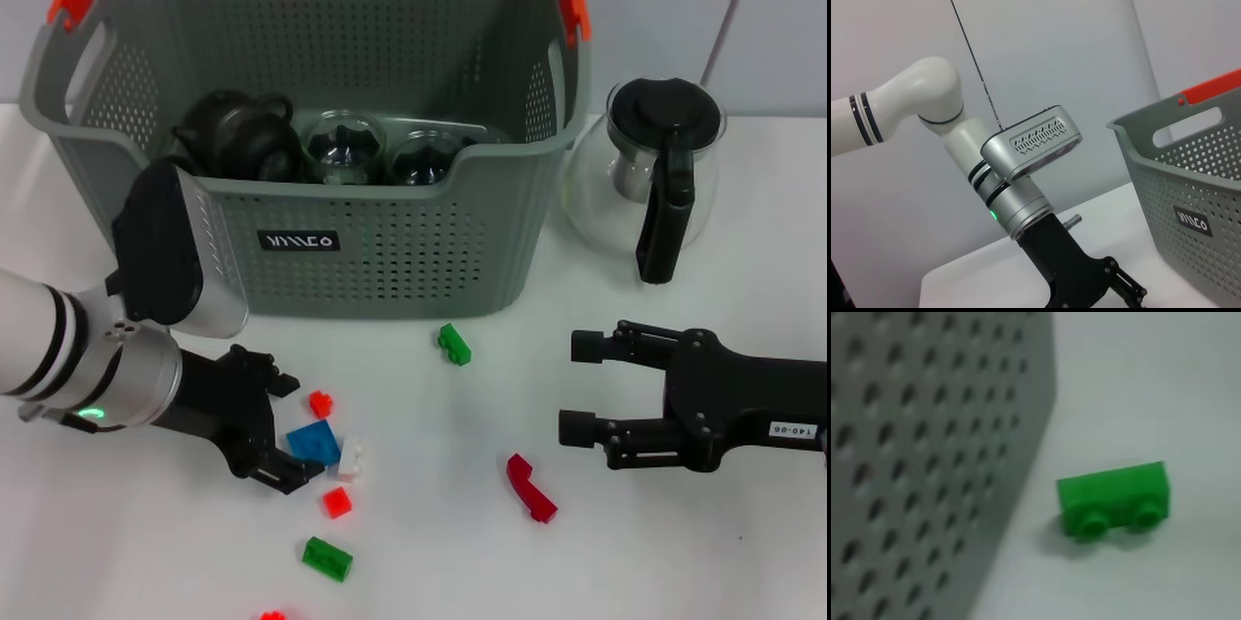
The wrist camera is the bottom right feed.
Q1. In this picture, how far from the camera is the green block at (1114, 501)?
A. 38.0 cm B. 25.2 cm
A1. B.

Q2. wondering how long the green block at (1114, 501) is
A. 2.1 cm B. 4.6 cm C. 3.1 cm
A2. C.

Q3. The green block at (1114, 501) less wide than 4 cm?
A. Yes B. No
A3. A.

